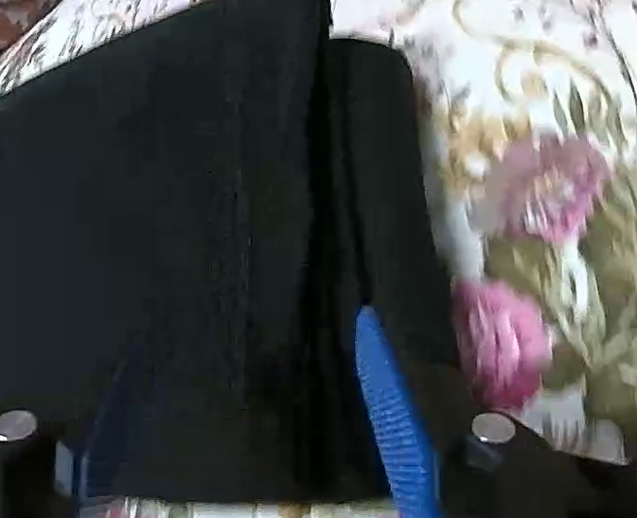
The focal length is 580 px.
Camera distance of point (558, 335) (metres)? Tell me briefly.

The range from the camera to point (558, 335) is 0.192 m.

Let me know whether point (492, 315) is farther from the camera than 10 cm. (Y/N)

Y

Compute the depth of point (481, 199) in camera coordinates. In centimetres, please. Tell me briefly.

Point (481, 199) sits 23.0 cm from the camera.

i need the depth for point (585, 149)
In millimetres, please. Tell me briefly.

From the lens, point (585, 149) is about 217 mm away.

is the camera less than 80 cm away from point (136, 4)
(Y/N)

Y

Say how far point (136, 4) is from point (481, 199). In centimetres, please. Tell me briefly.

The distance from point (136, 4) to point (481, 199) is 36.7 cm.

